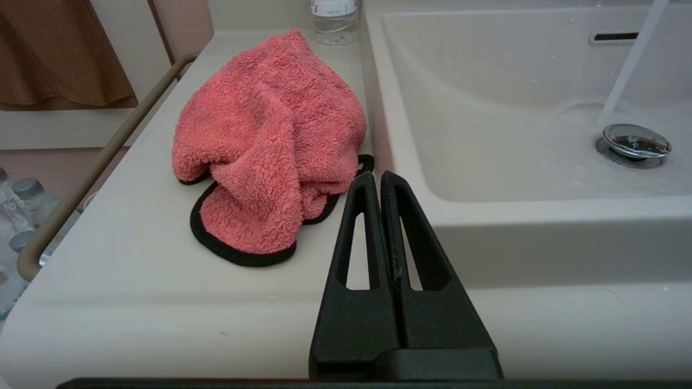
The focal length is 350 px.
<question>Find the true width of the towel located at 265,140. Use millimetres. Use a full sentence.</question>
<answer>The width across the towel located at 265,140 works out to 143 millimetres.</answer>
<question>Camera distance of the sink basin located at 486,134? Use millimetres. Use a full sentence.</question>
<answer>The range from the camera to the sink basin located at 486,134 is 424 millimetres.</answer>
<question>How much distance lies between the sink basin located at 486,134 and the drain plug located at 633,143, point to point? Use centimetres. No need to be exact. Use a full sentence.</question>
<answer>From the sink basin located at 486,134 to the drain plug located at 633,143 it is 16 centimetres.</answer>
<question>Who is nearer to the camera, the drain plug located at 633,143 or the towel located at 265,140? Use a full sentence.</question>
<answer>Comparing the drain plug located at 633,143 with the towel located at 265,140, the nearer to the camera is the towel.</answer>
